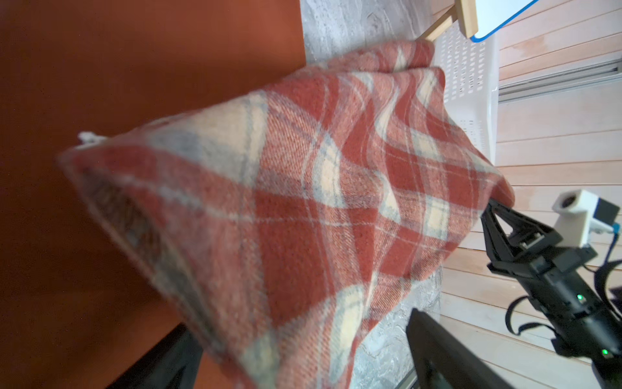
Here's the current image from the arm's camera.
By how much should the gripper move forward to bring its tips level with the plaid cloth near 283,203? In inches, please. ~1.2 in
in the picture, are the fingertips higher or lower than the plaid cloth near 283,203 lower
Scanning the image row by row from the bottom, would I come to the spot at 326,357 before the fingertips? yes
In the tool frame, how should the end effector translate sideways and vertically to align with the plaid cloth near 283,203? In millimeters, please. 11 mm left, 38 mm up
